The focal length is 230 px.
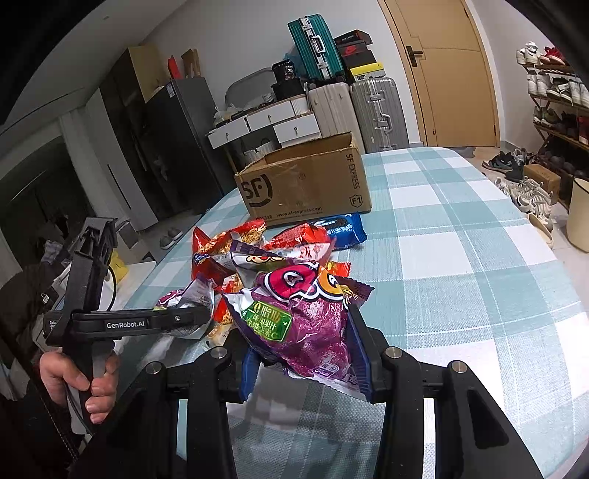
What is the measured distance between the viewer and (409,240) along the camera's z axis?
0.820 feet

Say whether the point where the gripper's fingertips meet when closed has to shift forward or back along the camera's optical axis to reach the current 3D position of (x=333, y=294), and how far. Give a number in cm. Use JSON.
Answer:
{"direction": "back", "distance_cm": 3.1}

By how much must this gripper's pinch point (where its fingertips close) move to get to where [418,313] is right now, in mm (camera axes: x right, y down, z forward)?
(96, 14, 44)

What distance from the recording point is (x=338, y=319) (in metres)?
0.094

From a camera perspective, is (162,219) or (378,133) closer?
(378,133)

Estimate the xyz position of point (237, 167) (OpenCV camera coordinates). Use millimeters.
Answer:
(-672, -871, 2048)

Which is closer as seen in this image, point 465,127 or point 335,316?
point 335,316

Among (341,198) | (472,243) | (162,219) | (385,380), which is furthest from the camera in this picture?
(162,219)

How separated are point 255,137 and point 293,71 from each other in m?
0.868

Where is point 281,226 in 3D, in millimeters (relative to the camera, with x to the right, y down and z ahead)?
(-40, -49, 379)

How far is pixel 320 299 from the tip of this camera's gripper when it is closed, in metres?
0.038

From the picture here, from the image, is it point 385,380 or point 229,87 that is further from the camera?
point 229,87

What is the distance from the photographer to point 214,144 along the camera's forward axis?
67.57 inches

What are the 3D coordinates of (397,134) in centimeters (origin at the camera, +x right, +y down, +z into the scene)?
(67.9, -89.8, 140.8)

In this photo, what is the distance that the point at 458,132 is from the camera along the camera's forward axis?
1641mm

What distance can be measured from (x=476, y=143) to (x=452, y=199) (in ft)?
7.643

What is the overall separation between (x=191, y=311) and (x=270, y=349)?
14.9 cm

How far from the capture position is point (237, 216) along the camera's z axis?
1.602 feet

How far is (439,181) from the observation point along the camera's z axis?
34.2cm

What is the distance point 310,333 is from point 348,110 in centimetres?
172.8

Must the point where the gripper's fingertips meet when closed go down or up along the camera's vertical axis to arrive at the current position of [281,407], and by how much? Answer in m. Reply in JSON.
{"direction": "down", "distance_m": 0.080}

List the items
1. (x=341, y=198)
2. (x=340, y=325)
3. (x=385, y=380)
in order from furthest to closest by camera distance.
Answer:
(x=341, y=198), (x=340, y=325), (x=385, y=380)

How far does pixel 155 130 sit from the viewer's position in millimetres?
1708

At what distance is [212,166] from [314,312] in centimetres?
220.2

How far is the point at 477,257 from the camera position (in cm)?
19.0

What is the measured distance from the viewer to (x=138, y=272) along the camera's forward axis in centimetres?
70.3

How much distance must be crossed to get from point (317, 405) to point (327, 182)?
0.889 feet
